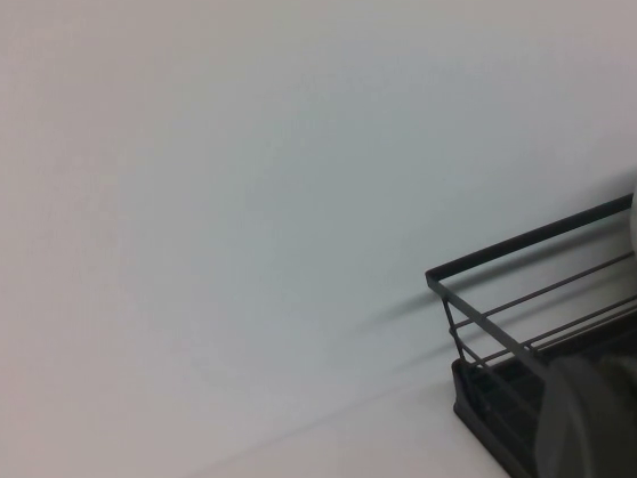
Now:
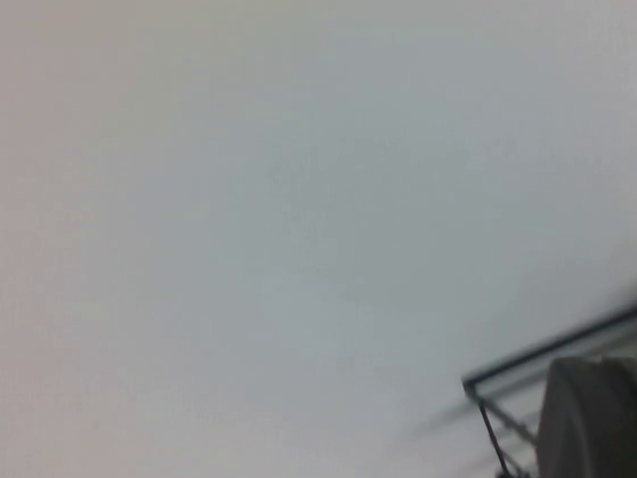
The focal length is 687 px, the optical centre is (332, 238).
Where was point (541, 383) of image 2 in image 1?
[506, 277]
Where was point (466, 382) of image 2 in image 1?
[430, 276]
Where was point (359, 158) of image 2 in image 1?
[331, 24]
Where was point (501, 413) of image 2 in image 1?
[463, 306]
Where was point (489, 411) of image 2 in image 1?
[451, 304]
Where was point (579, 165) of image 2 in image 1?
[570, 48]
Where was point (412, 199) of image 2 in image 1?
[388, 75]
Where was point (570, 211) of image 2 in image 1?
[554, 98]
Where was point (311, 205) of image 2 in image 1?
[275, 77]
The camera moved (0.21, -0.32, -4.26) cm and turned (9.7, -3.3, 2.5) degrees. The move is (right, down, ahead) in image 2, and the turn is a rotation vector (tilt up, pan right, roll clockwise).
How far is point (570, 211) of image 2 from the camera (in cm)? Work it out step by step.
In image 1: (554, 98)
Lens distortion: small
Without the rotation = (554, 98) rotated by (-9.7, 3.3, -2.5) degrees = (590, 204)
Parallax in x = 590 - 570 = 20 px
Pixels from centre = 590 - 332 = 258 px
Depth = (focal length * move right - pixels from centre * move ahead) / parallax = (687 * 0.21 - 258 * (-4.26)) / 20 = (144.27 - (-1099.08)) / 20 = 1243.35 / 20 = 62.2 cm
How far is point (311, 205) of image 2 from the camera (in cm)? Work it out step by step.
In image 1: (275, 77)
Lens distortion: small
Without the rotation = (275, 77) rotated by (-9.7, 3.3, -2.5) degrees = (311, 198)
Parallax in y = 198 - 205 = -7 px, too small to triangulate
Estimated depth ~ 56.5 cm
